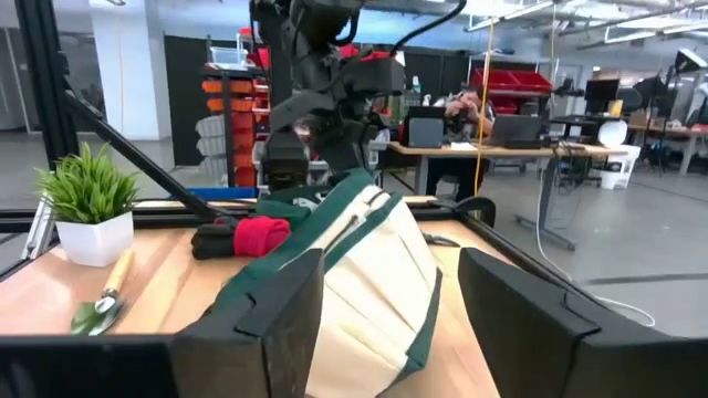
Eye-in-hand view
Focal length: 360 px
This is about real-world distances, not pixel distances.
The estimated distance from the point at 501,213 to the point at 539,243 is 0.66 m.
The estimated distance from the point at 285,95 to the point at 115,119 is 4.93 m.
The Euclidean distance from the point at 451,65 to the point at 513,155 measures 2.46 m.
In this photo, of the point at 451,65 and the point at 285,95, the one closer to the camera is the point at 285,95.
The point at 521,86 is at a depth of 4.00 m.
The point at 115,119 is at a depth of 4.51 m.
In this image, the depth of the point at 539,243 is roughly 2.81 m.
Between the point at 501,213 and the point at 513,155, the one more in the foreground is the point at 513,155.
